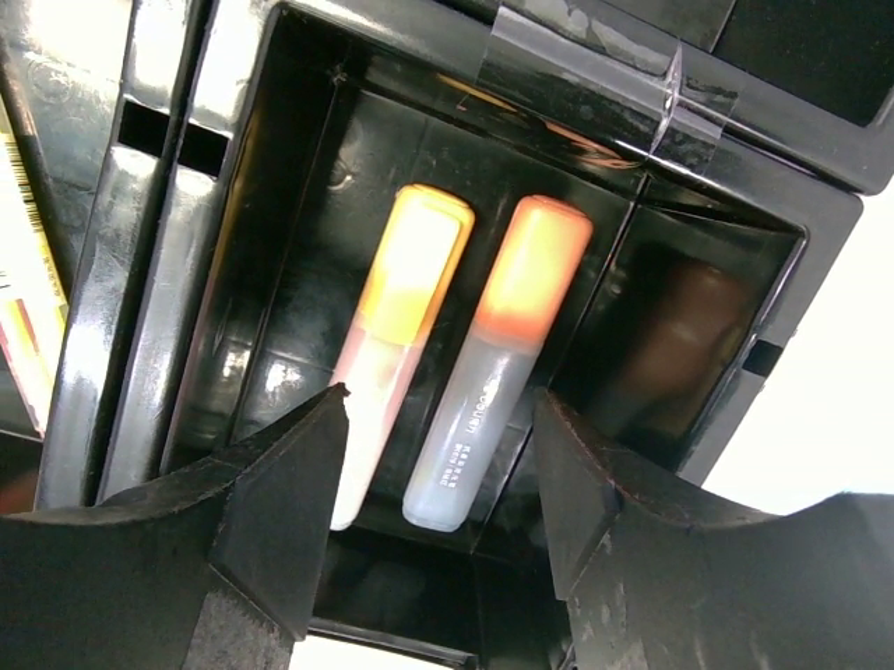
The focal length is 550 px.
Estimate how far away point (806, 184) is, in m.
0.10
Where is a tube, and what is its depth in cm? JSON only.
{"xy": [548, 236], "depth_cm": 15.8}
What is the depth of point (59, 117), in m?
0.15
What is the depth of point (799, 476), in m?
0.22
